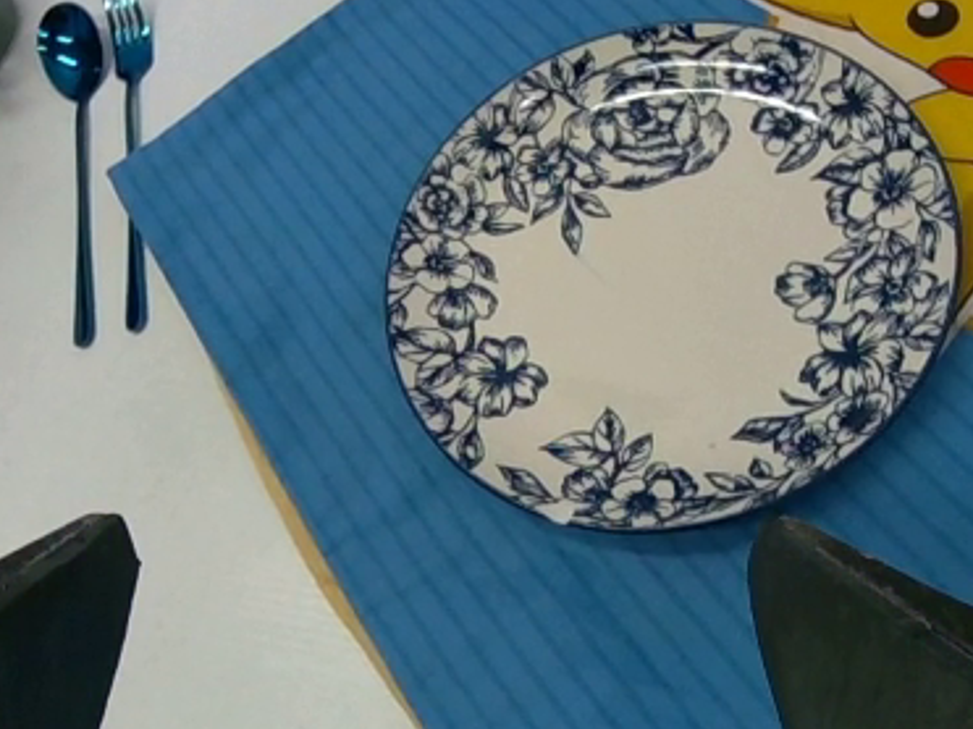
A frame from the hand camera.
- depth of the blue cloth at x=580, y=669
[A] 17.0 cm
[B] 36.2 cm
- B
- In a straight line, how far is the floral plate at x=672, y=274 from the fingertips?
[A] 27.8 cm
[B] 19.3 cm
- A
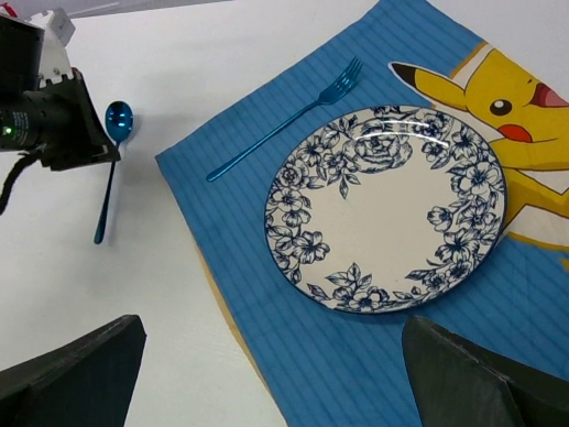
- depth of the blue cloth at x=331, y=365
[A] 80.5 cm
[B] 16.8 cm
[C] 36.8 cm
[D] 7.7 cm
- C
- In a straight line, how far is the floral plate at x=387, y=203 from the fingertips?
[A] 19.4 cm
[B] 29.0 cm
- B
